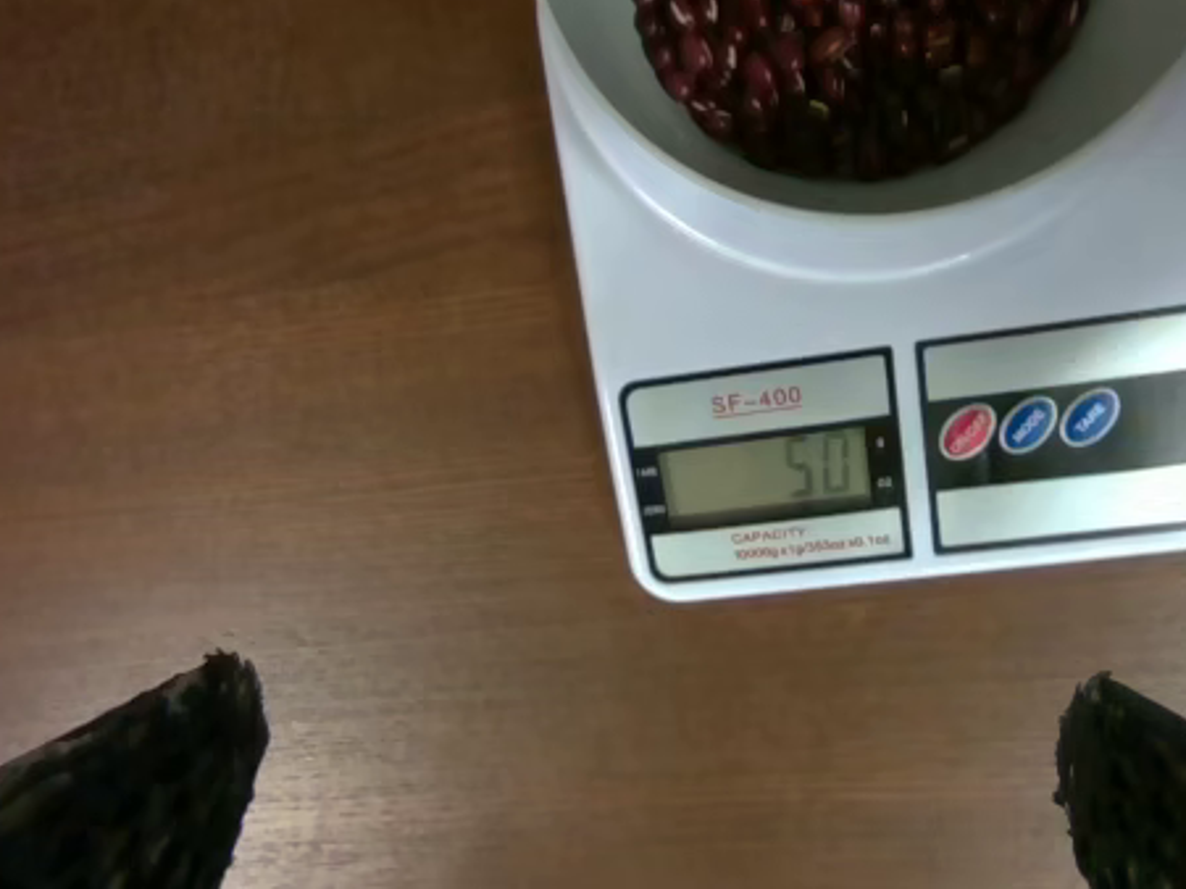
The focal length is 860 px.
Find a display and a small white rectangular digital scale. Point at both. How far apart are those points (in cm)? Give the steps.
Display: at (790, 472), depth: about 21.8 cm
Small white rectangular digital scale: at (924, 416), depth: about 21.0 cm
Offset across the image: about 3.5 cm
Depth offset = 21.8 - 21.0 = 0.8 cm
Distance = sqrt(offset across the image^2 + depth offset^2) = sqrt(3.5^2 + 0.8^2) = 3.6 cm
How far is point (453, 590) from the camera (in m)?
0.255
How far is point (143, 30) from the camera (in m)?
0.244
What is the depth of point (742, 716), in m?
0.249
